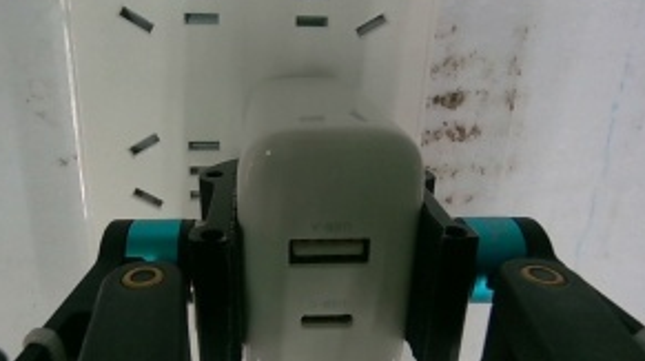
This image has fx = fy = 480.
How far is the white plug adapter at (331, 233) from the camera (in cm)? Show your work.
True span ≈ 3.0 cm
Edges: (244, 233), (415, 233)
Span in the image = 415 - 244 = 171 px
Depth = focal length · true span / span in the image = 480 · 3.0 / 171 = 8.4 cm
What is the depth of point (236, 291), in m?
0.085
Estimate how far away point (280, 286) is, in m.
0.085
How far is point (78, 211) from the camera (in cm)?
15.0
